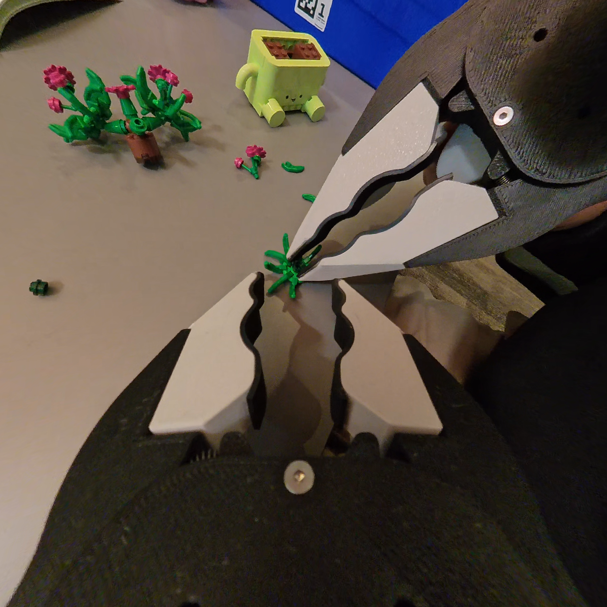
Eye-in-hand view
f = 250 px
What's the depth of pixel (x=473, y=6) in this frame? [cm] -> About 9.3 cm.
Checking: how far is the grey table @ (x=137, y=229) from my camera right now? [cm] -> It's about 15.0 cm away.
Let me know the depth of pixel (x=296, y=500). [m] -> Somewhere near 0.047 m.
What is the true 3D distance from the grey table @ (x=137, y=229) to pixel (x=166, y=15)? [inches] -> They're about 9.8 in apart.
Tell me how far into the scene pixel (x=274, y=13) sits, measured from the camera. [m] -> Close to 0.301 m.
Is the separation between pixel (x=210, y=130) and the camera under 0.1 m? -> no
